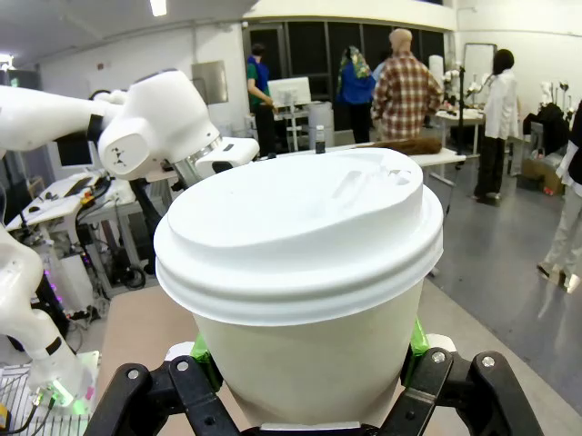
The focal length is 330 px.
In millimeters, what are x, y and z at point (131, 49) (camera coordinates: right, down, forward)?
(-2852, -3139, 4849)

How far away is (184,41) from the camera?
5137 millimetres

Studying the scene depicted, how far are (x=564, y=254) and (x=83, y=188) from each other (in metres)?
3.630

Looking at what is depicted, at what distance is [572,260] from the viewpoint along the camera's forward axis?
1708mm

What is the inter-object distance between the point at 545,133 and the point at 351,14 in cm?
426.5

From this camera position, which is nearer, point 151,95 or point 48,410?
point 151,95

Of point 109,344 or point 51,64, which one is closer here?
point 109,344

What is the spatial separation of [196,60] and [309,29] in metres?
2.298

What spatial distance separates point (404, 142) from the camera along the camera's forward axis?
1.969 metres

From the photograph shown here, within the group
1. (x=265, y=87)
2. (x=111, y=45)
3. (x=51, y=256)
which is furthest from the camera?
(x=111, y=45)

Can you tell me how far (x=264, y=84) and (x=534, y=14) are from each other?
4404 millimetres

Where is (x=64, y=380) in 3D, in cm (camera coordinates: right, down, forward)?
(-57.6, 39.4, 63.2)

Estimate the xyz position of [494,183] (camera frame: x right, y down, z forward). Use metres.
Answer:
(2.175, -0.451, 3.071)

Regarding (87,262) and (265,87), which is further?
(265,87)

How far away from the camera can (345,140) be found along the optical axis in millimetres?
6116

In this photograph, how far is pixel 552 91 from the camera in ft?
11.482

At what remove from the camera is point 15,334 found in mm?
536

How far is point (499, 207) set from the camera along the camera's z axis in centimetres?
295.8

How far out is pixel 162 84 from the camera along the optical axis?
388 millimetres

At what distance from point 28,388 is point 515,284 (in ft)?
8.512

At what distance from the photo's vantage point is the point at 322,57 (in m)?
6.072

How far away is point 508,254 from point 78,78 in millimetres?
6711

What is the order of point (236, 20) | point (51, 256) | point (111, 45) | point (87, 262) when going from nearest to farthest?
point (51, 256)
point (87, 262)
point (111, 45)
point (236, 20)
